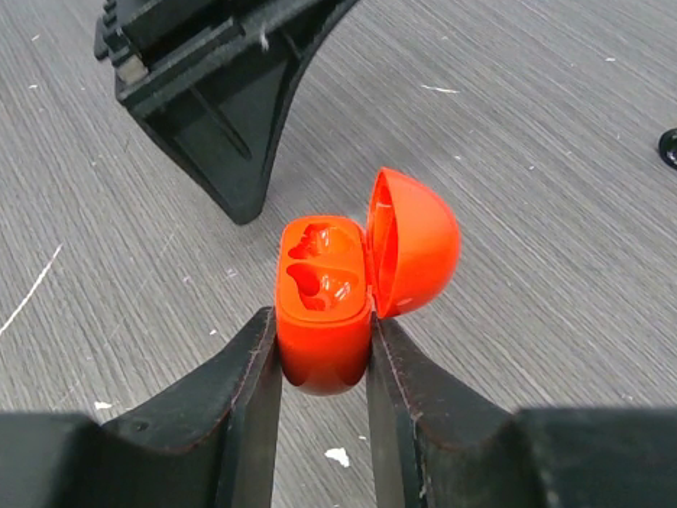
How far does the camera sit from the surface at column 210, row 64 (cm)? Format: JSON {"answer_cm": 19.4}
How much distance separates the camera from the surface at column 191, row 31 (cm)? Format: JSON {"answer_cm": 19.6}
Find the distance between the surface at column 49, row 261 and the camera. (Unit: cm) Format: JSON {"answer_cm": 29.1}
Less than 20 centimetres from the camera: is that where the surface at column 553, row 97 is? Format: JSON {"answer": false}
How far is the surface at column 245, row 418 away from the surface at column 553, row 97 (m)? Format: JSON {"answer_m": 0.340}
